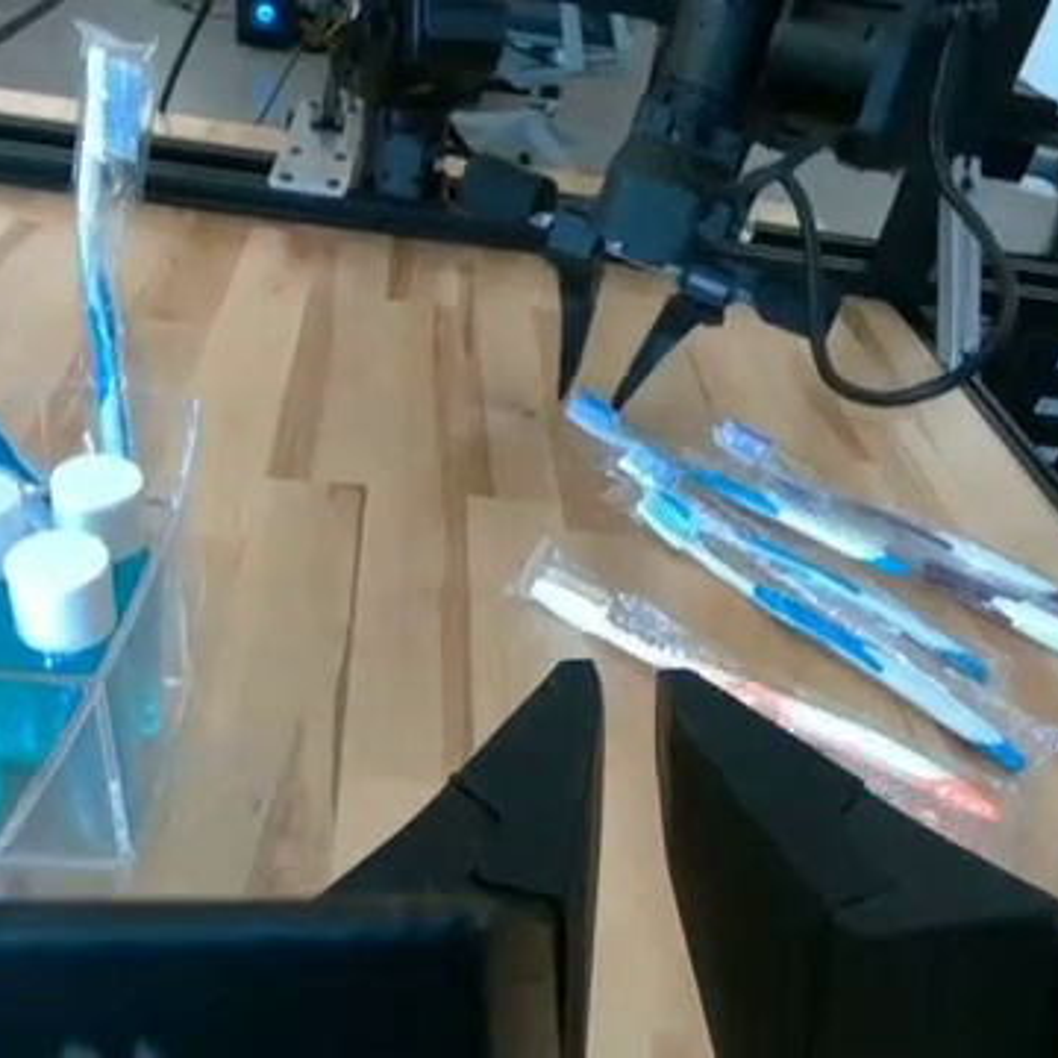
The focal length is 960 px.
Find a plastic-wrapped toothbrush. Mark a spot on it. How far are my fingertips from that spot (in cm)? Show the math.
Where the fingertips would meet: pixel (631, 704), depth ≈ 11.0 cm
Plastic-wrapped toothbrush: pixel (930, 792), depth ≈ 33.7 cm
Forward = object depth − fingertip depth = 33.7 − 11.0 = 22.7 cm
Right of the fingertips ≈ 12.7 cm
Down from the fingertips ≈ 7.1 cm
Total distance = √(forward² + right² + down²) = √(22.7² + 12.7² + 7.1²) = 27.0 cm
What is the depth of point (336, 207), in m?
0.619
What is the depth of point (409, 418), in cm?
46.6
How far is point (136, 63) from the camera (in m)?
0.289
